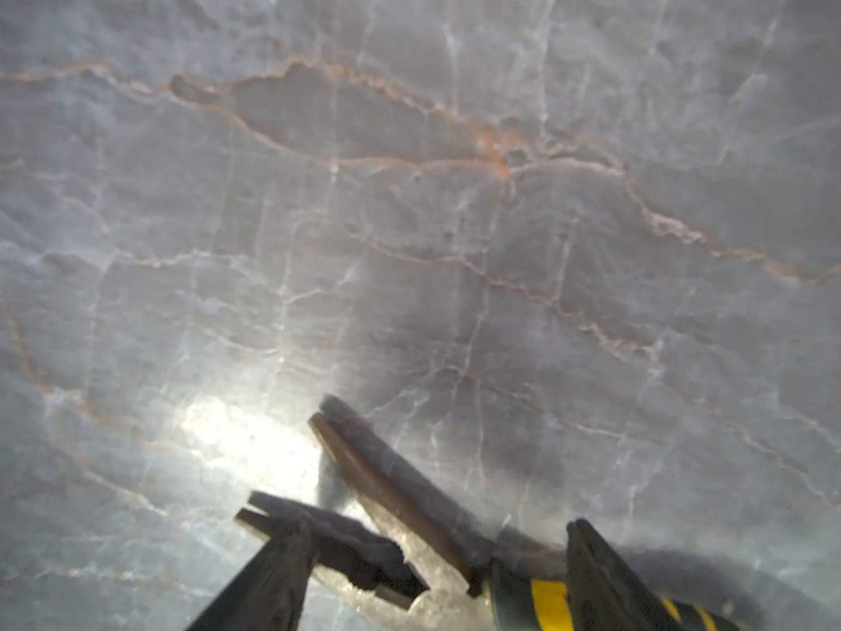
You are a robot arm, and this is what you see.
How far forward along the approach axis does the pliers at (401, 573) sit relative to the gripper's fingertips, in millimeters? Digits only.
5
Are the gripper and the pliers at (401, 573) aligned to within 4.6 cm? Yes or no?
yes
